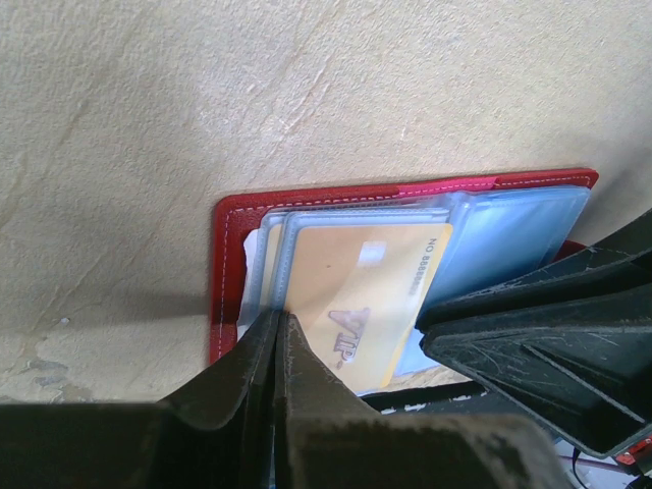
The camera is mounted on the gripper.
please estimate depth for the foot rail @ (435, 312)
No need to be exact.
This photo doesn't show any foot rail.
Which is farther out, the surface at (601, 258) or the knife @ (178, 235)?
This photo doesn't show any knife.
Could you estimate how far the surface at (231, 269) is from the camera? No need to be exact.
About 5 in from the camera.
